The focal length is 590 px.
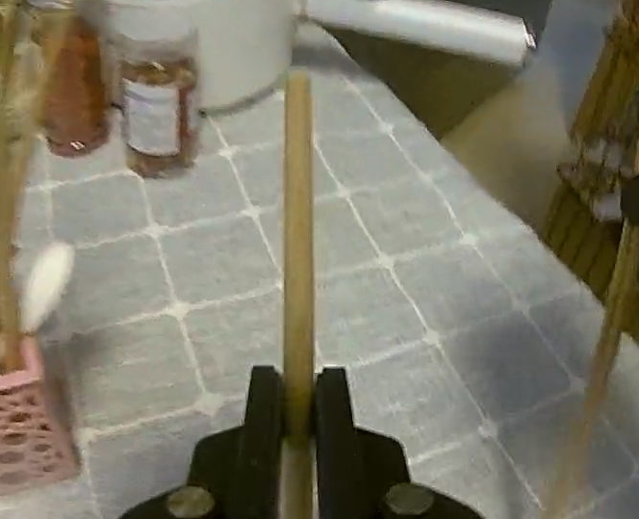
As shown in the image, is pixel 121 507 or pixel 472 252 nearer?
pixel 121 507

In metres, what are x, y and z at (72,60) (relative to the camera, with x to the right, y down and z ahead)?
(-0.179, -0.144, 0.387)

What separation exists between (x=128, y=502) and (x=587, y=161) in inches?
23.61

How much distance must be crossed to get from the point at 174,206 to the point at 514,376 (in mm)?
261

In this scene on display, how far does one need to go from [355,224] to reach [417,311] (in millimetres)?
85

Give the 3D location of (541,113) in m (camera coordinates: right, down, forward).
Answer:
(0.495, -0.321, 1.223)

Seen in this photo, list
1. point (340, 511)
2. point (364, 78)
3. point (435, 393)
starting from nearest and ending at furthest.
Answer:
point (340, 511), point (435, 393), point (364, 78)

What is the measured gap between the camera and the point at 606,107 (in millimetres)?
627

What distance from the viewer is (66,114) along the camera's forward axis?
417 mm

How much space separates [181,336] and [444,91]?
0.766m

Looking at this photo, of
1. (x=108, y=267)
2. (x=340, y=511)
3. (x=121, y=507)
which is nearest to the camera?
(x=340, y=511)

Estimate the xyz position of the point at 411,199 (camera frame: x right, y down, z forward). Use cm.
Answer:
(7.1, -4.6, 45.3)

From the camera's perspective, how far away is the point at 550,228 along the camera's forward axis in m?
0.730

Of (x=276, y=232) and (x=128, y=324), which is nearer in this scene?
(x=128, y=324)

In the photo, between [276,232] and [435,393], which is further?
[276,232]

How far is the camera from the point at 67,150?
43.8cm

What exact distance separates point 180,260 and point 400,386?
16.5cm

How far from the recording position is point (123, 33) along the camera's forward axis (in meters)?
0.357

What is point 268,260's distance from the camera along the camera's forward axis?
0.396 m

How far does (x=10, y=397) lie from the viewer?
210 millimetres

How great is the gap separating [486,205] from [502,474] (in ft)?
0.741

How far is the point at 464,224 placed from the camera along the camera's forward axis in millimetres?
440

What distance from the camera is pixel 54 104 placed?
0.408 metres
